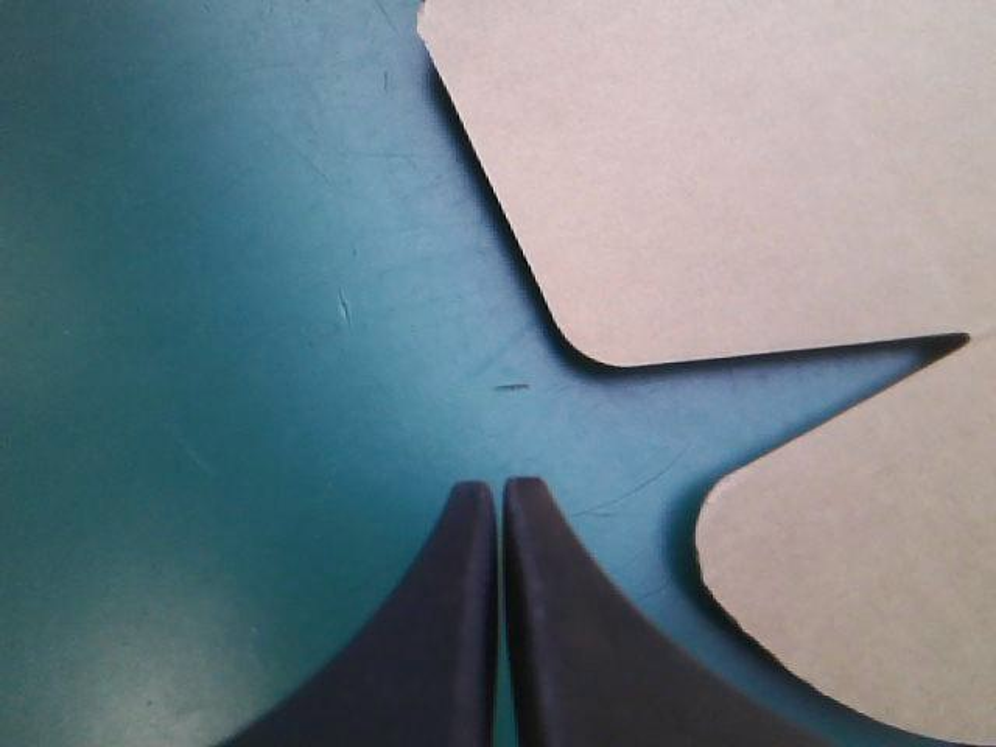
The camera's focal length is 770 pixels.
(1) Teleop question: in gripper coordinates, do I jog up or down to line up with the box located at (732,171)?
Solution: Move up.
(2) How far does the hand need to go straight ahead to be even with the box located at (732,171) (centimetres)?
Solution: The box located at (732,171): 12.3 centimetres.
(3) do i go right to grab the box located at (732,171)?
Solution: yes
